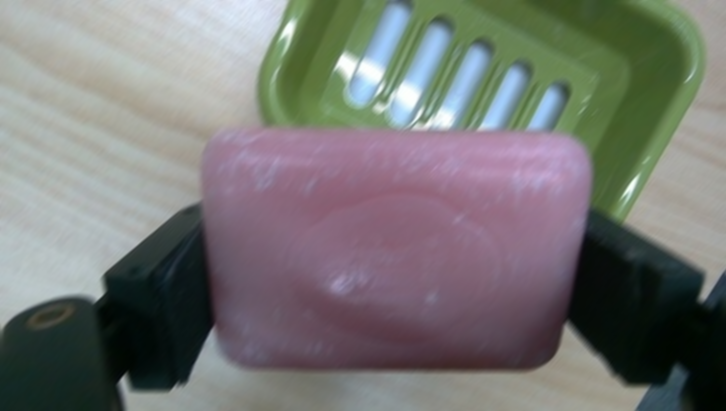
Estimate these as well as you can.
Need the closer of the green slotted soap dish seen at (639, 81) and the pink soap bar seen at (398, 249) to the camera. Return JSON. {"result": "pink soap bar"}
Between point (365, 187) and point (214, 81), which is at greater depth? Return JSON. {"result": "point (214, 81)"}
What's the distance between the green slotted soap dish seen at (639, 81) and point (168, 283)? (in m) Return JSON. {"result_m": 0.164}
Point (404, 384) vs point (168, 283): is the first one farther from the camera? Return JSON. {"result": true}
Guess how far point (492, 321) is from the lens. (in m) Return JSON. {"result_m": 0.072}
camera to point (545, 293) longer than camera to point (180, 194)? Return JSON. {"result": false}
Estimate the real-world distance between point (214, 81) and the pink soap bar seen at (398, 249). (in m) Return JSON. {"result_m": 0.113}
